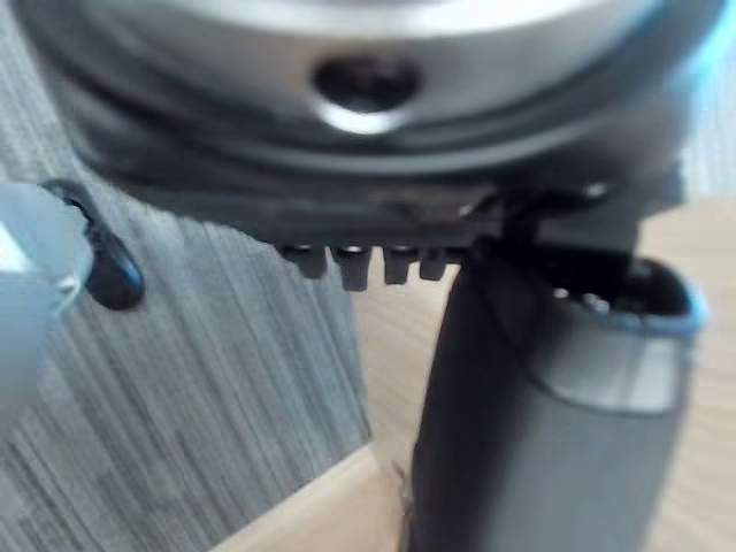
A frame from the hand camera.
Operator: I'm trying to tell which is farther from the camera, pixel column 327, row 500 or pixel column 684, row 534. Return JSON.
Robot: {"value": "pixel column 327, row 500"}
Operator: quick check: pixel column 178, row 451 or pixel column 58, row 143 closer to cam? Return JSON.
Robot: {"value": "pixel column 58, row 143"}
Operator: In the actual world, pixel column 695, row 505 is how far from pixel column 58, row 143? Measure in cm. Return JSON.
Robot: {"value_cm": 70}
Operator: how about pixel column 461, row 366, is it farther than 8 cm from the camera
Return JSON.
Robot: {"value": false}
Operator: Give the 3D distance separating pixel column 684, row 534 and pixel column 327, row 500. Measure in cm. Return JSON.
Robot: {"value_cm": 56}
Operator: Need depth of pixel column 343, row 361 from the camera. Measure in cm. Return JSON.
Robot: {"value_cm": 66}
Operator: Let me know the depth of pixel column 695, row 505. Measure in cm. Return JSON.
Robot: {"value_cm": 18}
